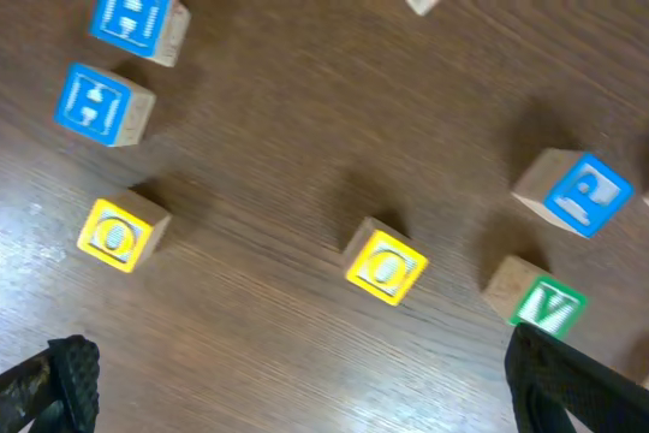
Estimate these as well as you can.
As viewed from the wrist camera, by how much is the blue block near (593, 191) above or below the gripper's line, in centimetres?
0.3 centimeters up

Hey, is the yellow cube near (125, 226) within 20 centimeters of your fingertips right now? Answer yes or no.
Yes

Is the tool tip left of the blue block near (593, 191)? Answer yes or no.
Yes

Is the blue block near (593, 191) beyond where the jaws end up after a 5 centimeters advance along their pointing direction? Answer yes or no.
Yes

